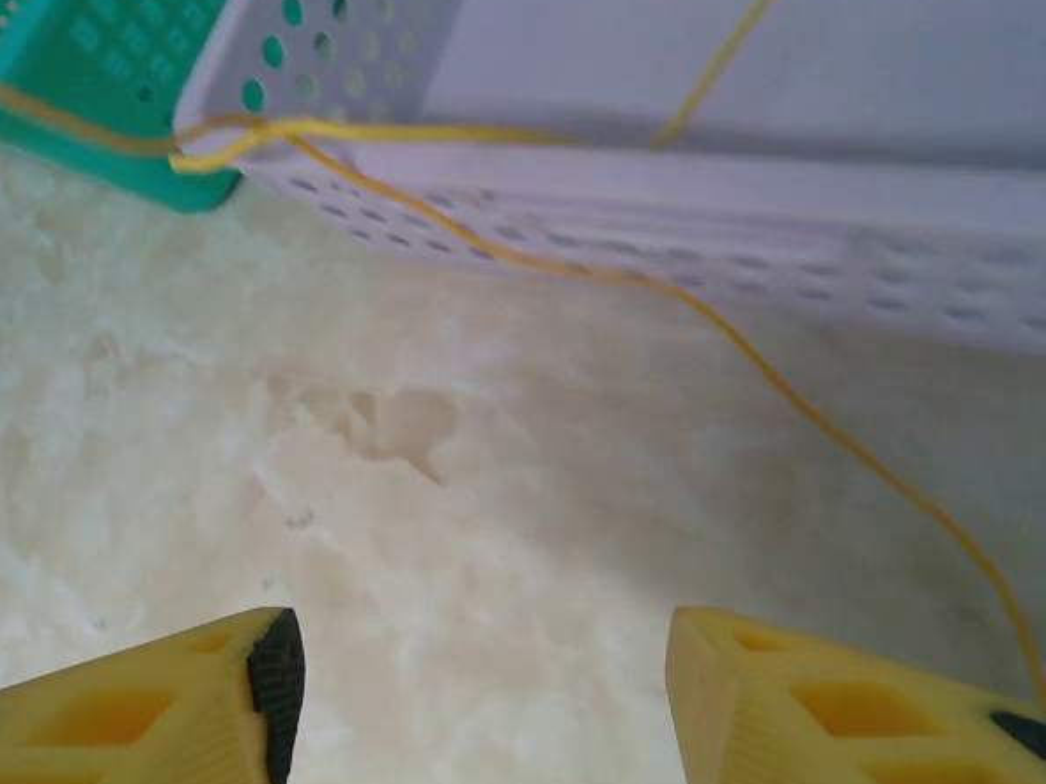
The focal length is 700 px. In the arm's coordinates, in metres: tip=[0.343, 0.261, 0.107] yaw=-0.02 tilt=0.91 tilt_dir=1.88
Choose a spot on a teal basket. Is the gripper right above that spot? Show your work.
Teal basket: pixel (99, 30)
Spot straight below the gripper: (625, 654)
Gap right in the image ≈ -0.116 m
Gap up in the image ≈ 0.164 m
Image right, in the arm's axes = (cos(yaw), sin(yaw)) = (cos(-0.02), sin(-0.02)) = (1.000, -0.020)
Image up, in the arm's axes = (-sin(yaw), cos(yaw)) = (0.020, 1.000)
Move = gap right × image right + gap up × image up = -0.116 × (1.000, -0.020) + 0.164 × (0.020, 1.000) = (-0.113, 0.166) m
New position = tip + move = (0.343, 0.261) + (-0.113, 0.166) = (0.230, 0.427) m
Length of the move = √((-0.113)² + 0.166²) = 0.201 m
Lined up (within 0.02 m)? 0.201 ≥ 0.02, so no
